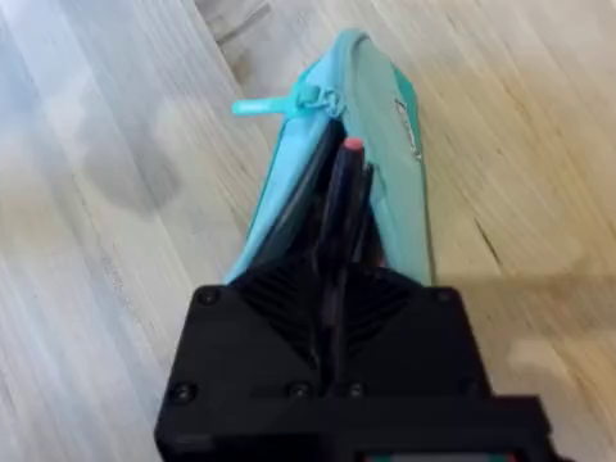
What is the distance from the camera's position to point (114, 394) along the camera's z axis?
325 millimetres

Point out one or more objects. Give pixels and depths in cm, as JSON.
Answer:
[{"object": "bag", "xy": [402, 193], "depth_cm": 21.4}, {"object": "dark pen", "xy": [344, 193], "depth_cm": 17.9}]

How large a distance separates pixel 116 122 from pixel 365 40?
199 millimetres

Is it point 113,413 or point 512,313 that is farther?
point 113,413

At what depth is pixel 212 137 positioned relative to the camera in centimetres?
32.5

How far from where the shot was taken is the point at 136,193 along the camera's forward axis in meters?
0.33

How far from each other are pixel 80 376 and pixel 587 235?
13.51 inches

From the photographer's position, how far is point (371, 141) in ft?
0.69

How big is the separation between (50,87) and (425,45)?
0.27 m

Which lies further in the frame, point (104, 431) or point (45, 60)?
point (45, 60)

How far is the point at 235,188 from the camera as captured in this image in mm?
319

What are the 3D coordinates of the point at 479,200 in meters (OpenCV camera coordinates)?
(0.106, -0.019, 0.288)

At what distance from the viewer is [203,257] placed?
0.32 meters

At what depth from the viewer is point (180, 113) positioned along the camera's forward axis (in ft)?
1.09

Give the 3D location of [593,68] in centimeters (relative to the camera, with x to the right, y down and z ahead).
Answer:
(17.6, -10.0, 28.1)

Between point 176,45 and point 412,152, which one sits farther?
point 176,45

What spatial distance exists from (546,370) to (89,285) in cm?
30.3

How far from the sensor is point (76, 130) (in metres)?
0.35
